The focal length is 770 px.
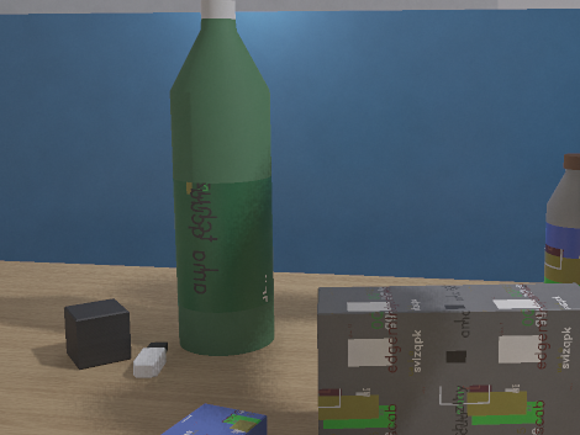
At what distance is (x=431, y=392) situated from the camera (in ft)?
1.590

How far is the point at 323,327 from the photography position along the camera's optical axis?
1.572 feet

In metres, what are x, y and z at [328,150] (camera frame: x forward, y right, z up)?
(1.090, 0.055, 0.095)

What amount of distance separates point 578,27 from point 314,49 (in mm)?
359

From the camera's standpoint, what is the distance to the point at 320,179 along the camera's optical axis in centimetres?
110.1

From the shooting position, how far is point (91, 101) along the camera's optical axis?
1165 mm

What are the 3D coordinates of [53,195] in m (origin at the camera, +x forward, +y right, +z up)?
(1.210, -0.356, 0.035)

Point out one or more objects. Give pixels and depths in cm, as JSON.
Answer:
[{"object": "bottle", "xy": [222, 192], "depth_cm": 66.8}, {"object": "box", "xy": [458, 375], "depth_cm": 48.2}, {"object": "plug", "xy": [151, 360], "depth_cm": 65.6}]

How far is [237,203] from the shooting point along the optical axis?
0.673 meters

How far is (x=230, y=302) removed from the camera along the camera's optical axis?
688mm

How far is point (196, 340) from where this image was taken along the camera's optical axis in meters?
0.702

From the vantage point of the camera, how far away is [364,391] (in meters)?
0.486

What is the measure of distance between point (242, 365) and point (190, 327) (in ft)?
0.206
